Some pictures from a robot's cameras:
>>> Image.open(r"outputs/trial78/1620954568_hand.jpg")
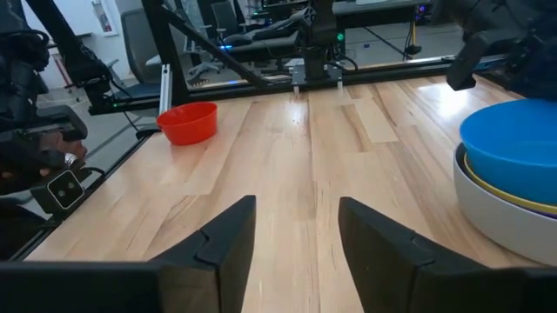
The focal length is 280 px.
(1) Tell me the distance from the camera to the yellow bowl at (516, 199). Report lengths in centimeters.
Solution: 21.5
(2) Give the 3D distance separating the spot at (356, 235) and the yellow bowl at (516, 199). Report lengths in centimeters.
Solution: 20.4
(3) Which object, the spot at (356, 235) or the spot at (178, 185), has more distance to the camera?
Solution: spot at (178, 185)
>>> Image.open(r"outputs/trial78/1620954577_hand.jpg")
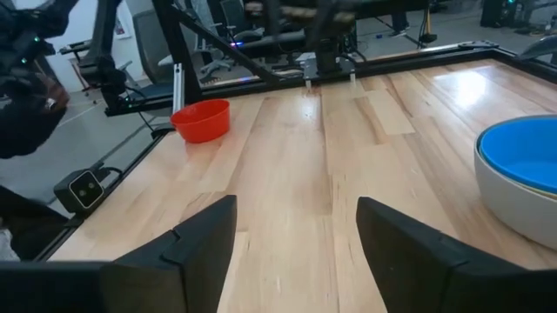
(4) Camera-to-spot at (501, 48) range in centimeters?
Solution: 61.7
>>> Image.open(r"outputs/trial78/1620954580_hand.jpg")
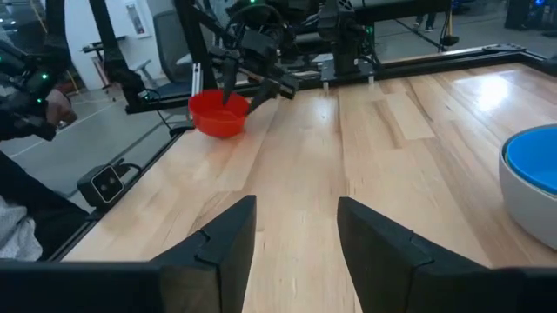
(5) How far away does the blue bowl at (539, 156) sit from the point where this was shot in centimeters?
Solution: 27.4
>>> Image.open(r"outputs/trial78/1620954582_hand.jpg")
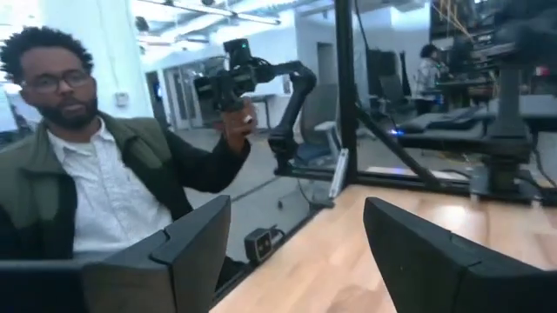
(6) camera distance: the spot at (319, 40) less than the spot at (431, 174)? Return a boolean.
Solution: False
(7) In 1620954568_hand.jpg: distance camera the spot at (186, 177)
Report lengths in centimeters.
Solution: 42.8
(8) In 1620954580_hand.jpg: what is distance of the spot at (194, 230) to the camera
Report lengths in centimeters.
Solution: 33.6
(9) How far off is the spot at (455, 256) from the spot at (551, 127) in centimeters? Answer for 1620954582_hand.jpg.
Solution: 105.9
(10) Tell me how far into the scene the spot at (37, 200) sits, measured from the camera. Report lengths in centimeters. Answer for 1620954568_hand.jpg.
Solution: 36.1
